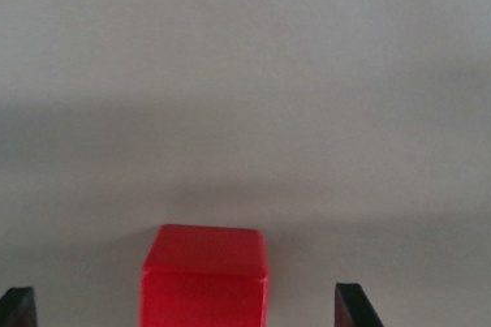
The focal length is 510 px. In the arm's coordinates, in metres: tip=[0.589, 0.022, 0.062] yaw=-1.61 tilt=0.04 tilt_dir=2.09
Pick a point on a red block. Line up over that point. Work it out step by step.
Red block: pixel (202, 325)
Where the gripper would land: (195, 259)
Error right in the image ≈ 0.003 m
Error up in the image ≈ -0.022 m
Image right, in the arm's axes = (cos(yaw), sin(yaw)) = (cos(-1.61), sin(-1.61)) = (-0.039, -0.999)
Image up, in the arm's axes = (-sin(yaw), cos(yaw)) = (0.999, -0.039)
Move = error right × image right + error up × image up = 0.003 × (-0.039, -0.999) + (-0.022) × (0.999, -0.039) = (-0.022, -0.002) m
New position = tip + move = (0.589, 0.022) + (-0.022, -0.002) = (0.567, 0.020) m
Length of the move = √((-0.022)² + (-0.002)²) = 0.022 m
Already lined up (within 0.02 m)? 0.022 ≥ 0.02, so no
